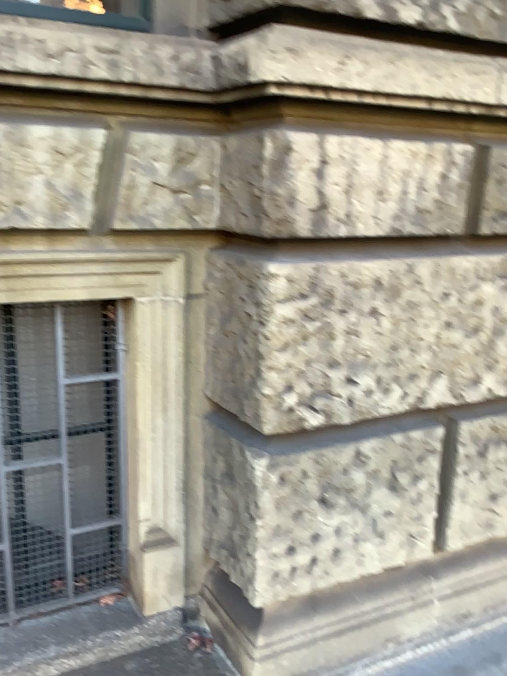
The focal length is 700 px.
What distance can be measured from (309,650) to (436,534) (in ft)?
1.76

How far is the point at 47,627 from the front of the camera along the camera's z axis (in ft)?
6.91

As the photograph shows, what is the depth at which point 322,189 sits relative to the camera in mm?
1727

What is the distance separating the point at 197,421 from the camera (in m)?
2.14

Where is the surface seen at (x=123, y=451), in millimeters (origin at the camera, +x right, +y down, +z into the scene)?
(-396, 348, 2139)

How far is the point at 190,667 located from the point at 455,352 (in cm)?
124

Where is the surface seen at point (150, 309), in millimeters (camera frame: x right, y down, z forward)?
(-289, -81, 1980)

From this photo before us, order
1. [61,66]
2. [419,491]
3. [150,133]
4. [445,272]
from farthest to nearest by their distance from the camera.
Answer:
[419,491] → [445,272] → [150,133] → [61,66]

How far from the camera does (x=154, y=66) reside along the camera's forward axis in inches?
68.2

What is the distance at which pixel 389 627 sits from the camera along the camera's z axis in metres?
2.18

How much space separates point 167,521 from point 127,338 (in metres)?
0.59

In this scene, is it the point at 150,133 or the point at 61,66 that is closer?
the point at 61,66

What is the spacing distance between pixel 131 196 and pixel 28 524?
1.03 metres

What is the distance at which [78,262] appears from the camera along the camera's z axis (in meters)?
1.86

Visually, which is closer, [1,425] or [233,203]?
[233,203]

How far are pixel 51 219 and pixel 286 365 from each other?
0.69m

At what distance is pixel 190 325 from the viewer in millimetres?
2072

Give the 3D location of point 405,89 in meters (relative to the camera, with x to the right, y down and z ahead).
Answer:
(0.38, -0.61, 1.74)

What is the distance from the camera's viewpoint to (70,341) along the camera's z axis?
205 centimetres

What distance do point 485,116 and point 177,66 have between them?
0.86m

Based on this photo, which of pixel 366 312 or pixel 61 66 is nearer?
pixel 61 66

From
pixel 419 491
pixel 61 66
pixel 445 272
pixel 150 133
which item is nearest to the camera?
pixel 61 66

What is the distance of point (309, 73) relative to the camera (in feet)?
5.38
